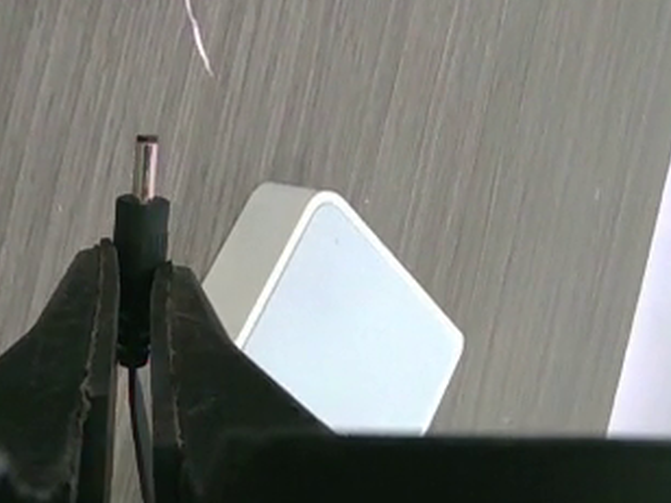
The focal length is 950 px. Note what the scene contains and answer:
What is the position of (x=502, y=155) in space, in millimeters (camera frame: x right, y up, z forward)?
(62, 38, 380)

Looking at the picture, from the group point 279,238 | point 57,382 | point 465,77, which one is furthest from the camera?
point 465,77

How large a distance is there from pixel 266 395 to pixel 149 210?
54mm

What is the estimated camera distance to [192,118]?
251 millimetres

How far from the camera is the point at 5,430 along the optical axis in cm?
7.8

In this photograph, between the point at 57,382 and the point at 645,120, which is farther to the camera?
the point at 645,120

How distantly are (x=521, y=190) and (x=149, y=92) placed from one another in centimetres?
20.0

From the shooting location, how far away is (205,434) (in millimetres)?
80

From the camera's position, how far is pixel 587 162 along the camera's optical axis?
437mm

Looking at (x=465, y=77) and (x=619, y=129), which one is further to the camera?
(x=619, y=129)

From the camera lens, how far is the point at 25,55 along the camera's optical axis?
0.21 m

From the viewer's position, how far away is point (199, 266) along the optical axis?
0.26 meters

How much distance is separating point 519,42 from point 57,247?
0.22m

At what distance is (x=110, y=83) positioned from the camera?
0.747 ft

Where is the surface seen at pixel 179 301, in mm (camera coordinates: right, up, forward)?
(-20, -6, 118)

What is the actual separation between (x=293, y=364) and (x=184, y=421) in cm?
18.4

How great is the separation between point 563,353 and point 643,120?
0.12 m

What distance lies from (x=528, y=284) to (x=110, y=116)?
0.23 m

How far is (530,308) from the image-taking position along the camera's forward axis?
1.384 feet

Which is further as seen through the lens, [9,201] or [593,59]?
[593,59]

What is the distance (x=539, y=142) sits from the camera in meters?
0.40

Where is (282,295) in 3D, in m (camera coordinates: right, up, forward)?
(-0.015, -0.012, 0.258)

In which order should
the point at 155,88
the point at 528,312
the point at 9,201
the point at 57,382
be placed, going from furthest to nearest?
the point at 528,312 → the point at 155,88 → the point at 9,201 → the point at 57,382
